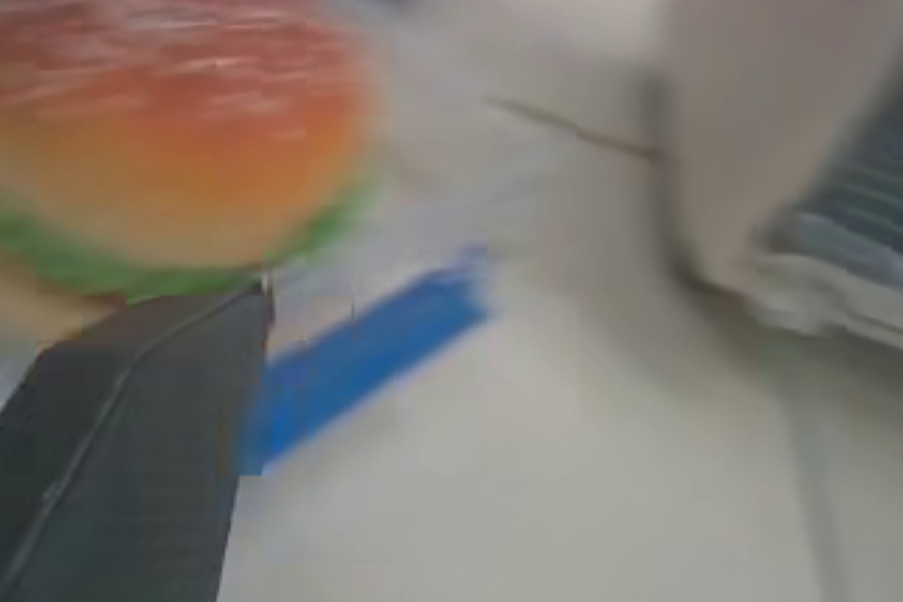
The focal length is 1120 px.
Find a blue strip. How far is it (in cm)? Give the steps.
Position in the image: (324, 378)
Opposite edges: (342, 325), (384, 388)
Size in the image = sqrt((384 - 342)^2 + (388 - 325)^2) = 76 px
True size: about 1.7 cm
Depth = focal length * true size / size in the image = 1120 * 1.7 / 76 = 25.1 cm
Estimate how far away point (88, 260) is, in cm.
21.5
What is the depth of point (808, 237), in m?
0.328
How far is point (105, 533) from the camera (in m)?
0.067
